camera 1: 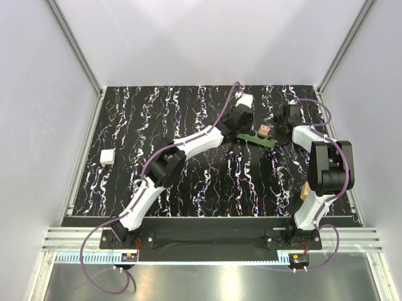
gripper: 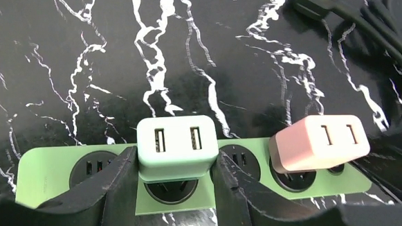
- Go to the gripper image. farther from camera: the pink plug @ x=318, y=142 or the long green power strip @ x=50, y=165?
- the long green power strip
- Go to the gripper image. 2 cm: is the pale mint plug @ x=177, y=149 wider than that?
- yes
